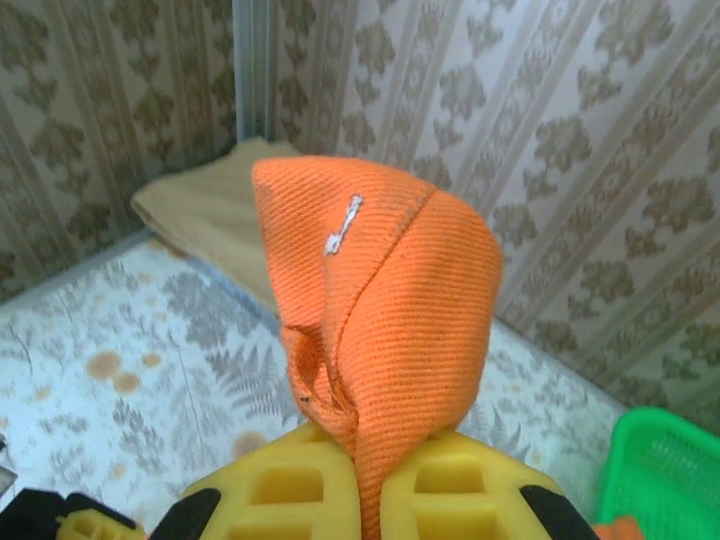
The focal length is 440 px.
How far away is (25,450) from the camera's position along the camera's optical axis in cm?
47.2

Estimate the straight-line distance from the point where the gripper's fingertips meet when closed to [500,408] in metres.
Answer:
0.57

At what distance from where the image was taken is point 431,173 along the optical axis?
0.66 meters

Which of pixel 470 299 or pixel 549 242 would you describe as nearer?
pixel 470 299

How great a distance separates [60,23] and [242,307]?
1.320 ft

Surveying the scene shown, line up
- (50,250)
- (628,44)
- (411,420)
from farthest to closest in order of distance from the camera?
1. (50,250)
2. (628,44)
3. (411,420)

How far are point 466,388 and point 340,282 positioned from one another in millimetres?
29

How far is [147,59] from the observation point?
1.962 feet

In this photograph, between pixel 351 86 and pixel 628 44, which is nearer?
pixel 628 44

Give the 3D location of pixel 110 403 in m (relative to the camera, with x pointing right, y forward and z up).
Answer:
(-0.302, 0.520, -0.160)

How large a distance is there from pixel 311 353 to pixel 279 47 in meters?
0.73

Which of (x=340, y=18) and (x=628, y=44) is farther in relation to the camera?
(x=340, y=18)

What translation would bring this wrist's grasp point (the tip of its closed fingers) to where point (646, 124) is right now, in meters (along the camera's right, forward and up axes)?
(0.297, 0.364, 0.189)

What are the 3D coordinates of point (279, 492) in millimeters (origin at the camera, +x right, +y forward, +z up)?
(-14, 71, -36)

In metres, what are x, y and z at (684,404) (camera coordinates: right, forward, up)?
(0.447, 0.604, -0.188)

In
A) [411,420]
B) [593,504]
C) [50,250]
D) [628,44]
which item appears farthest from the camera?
[50,250]

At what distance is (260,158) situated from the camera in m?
0.76

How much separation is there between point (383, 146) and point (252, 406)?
424 millimetres

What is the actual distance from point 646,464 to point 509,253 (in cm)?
33.0

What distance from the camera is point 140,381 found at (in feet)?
1.78

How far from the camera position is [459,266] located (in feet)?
0.27

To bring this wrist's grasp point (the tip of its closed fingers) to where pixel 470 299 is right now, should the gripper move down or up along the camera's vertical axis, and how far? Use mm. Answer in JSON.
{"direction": "up", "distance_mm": 30}

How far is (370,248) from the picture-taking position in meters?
0.08

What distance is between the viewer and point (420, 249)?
0.252 feet

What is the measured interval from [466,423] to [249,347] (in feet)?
1.02

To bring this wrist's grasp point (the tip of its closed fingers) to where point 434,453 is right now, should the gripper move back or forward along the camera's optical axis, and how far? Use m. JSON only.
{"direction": "back", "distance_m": 0.021}

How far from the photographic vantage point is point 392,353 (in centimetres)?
7.2
